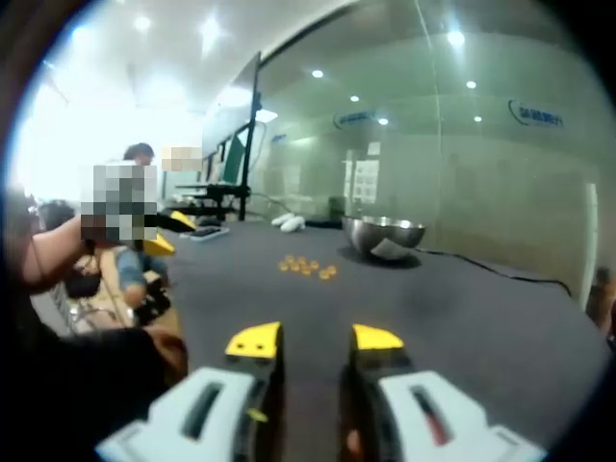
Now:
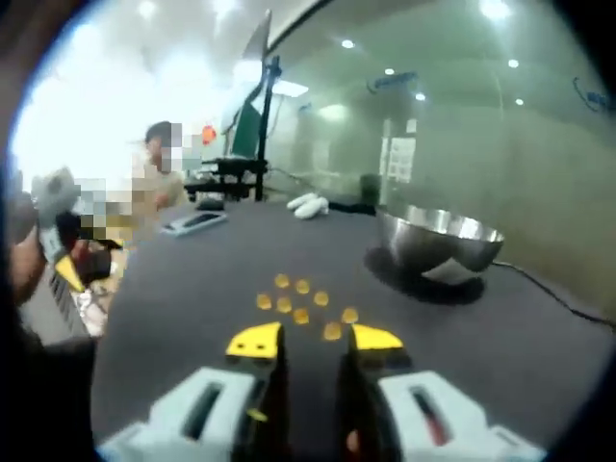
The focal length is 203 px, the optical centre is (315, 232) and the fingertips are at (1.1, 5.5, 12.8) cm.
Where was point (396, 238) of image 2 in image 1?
[355, 232]
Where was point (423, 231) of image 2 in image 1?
[371, 226]
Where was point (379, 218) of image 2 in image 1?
[346, 224]
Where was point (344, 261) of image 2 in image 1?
[323, 264]
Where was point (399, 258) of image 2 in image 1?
[359, 247]
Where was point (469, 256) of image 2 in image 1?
[400, 237]
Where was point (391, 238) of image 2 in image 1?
[352, 233]
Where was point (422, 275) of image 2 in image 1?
[371, 254]
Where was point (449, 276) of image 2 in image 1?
[388, 252]
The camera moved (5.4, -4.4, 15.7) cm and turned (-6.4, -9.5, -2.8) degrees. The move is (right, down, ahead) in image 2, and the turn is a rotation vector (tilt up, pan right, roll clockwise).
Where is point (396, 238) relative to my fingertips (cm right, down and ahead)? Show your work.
Match in image 1: (355, 232)
Lens distortion: small
With the camera's turn undone = (355, 232) rotated by (6.4, 9.5, 2.8) degrees = (392, 212)
Shift in y = 212 - 238 = -26 px
Pixels from centre = 212 - 232 = -20 px
Depth = (focal length × move down - pixels from centre × move ahead) / shift = (203 × (-4.4) - (-20) × 15.7) / (-26) = (-893.2 - (-314)) / (-26) = -579.2 / (-26) = 22.3 cm
Right of the camera ≈ 9.3 cm
Down from the camera ≈ 0.6 cm
Offset = (right, down, depth) - fingertips = (9.3, 0.6, 22.3) - (1.1, 5.5, 12.8) = (8.2, -4.9, 9.5) cm
Would the fingertips close on that exact spot? no
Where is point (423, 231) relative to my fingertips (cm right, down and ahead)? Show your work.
Match in image 1: (371, 226)
Lens distortion: small
With the camera's turn undone = (371, 226) rotated by (6.4, 9.5, 2.8) degrees = (411, 206)
Shift in y = 206 - 231 = -25 px
Pixels from centre = 206 - 232 = -26 px
Depth = (focal length × move down - pixels from centre × move ahead) / shift = (203 × (-4.4) - (-26) × 15.7) / (-25) = (-893.2 - (-408.2)) / (-25) = -485 / (-25) = 19.4 cm
Right of the camera ≈ 11.5 cm
Down from the camera ≈ -0.2 cm
Offset = (right, down, depth) - fingertips = (11.5, -0.2, 19.4) - (1.1, 5.5, 12.8) = (10.4, -5.7, 6.6) cm
Would the fingertips close on that exact spot? no
